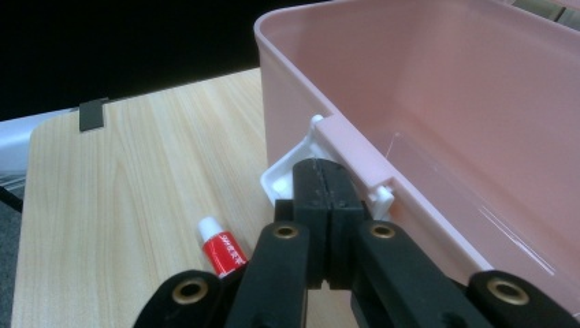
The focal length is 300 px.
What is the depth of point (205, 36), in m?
0.50
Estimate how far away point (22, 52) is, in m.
0.42
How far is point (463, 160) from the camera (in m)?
0.24
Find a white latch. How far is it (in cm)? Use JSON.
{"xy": [278, 182], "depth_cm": 9.9}
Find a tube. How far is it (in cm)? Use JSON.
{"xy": [222, 249], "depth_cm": 18.4}
